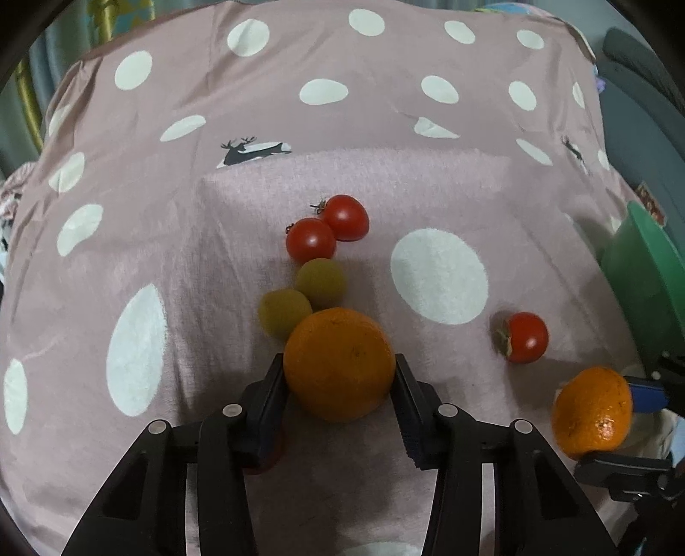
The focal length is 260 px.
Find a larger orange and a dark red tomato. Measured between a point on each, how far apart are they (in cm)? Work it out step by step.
Larger orange: pixel (338, 358), depth: about 8.9 cm
Dark red tomato: pixel (310, 238), depth: about 14.0 cm
Difference in the image plane: about 5.4 cm
Depth difference = 14.0 - 8.9 = 5.1 cm
Total distance = sqrt(difference in the image plane^2 + depth difference^2) = sqrt(5.4^2 + 5.1^2) = 7.4 cm
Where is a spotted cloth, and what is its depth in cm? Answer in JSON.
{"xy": [196, 134], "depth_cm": 24.6}
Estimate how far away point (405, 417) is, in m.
0.084
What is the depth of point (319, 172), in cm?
16.7
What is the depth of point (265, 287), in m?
0.141
